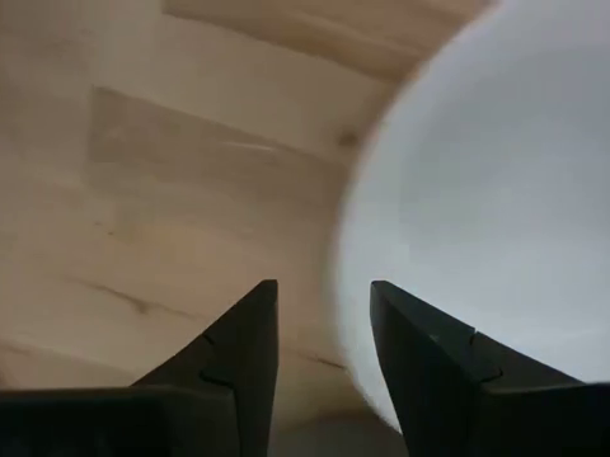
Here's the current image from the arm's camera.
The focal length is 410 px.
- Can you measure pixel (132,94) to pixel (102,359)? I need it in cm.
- Approx. 13.2cm
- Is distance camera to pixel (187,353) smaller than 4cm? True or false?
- False
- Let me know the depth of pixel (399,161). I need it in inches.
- Approx. 6.1in
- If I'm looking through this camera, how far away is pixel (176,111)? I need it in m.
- Approx. 0.147m
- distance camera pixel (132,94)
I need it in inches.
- Approx. 5.7in
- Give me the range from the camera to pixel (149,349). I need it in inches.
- Approx. 7.8in
